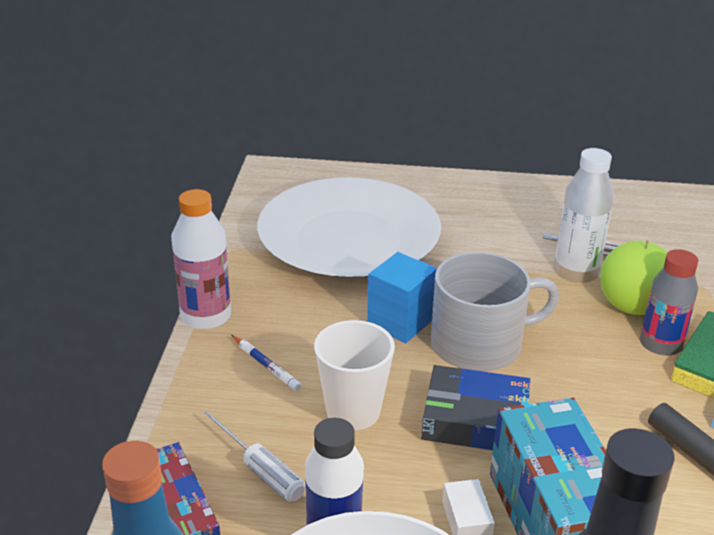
measured depth of the block seen at (401, 296):
0.944 m
far object the bottle seen at (585, 219) vs the box seen at (469, 405):
the bottle
closer: the spot at pixel (676, 62) or the spot at pixel (397, 322):
the spot at pixel (397, 322)
the bottle seen at (585, 219) / the box seen at (469, 405) distance:
0.272 m
the spot at pixel (465, 443) camera depth:
0.854 m
the spot at pixel (423, 141) depth (from camera):
2.649 m
